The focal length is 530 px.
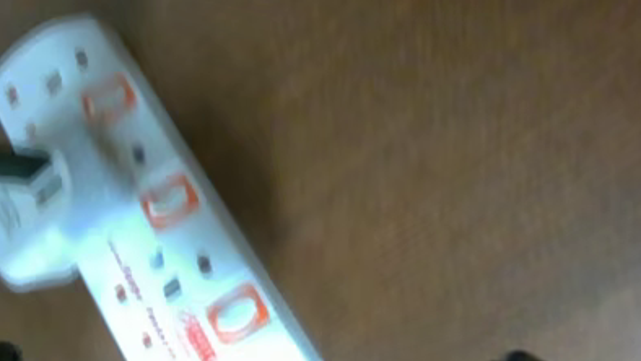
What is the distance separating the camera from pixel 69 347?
251 mm

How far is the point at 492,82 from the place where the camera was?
8.42 inches

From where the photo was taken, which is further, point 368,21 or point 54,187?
point 368,21

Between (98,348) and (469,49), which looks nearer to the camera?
(469,49)

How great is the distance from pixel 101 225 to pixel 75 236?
0.01m

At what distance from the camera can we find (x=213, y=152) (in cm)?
23.9

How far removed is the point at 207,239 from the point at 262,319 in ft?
0.13

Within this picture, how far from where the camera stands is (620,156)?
20.2cm

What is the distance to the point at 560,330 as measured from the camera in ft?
0.66

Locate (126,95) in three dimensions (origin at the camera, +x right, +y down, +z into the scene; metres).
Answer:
(-0.086, -0.038, 0.226)

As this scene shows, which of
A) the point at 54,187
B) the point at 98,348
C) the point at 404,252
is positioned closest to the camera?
the point at 54,187

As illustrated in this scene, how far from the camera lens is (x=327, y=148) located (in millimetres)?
227

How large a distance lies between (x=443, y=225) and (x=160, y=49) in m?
0.15

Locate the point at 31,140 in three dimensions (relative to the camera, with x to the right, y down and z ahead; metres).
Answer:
(-0.135, -0.019, 0.233)

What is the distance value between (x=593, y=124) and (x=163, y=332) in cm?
18.5

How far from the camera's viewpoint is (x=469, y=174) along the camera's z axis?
21.3 cm

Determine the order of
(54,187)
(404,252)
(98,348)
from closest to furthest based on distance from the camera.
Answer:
(54,187) < (404,252) < (98,348)

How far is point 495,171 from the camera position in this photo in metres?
0.21

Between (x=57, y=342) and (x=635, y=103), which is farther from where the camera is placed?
(x=57, y=342)

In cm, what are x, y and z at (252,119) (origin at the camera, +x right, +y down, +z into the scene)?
(-3.1, -2.7, 23.6)

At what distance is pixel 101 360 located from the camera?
0.806ft

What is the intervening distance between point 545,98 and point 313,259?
0.11m

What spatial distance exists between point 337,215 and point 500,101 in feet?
0.26
